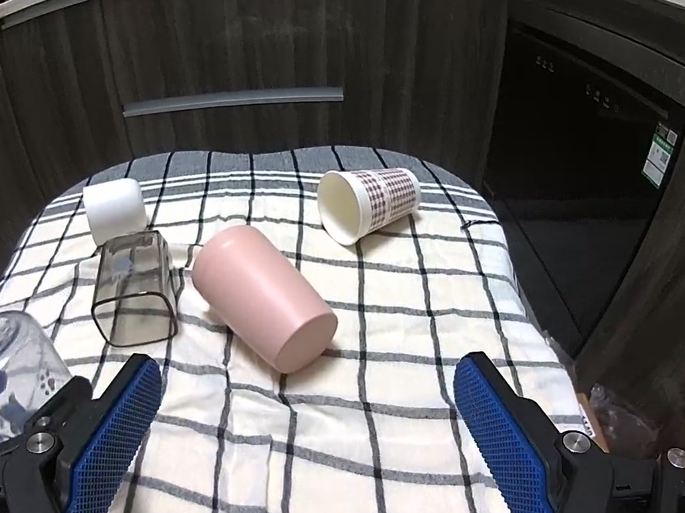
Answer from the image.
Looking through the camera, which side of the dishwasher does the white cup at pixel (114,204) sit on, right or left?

left

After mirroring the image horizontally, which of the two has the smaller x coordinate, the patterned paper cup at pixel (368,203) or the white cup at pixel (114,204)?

the patterned paper cup

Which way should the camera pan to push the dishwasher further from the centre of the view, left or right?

left

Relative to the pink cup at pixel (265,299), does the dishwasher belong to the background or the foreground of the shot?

the background

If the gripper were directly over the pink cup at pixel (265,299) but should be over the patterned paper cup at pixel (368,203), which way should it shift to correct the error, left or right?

right

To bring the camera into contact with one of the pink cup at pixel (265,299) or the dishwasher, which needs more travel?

the dishwasher

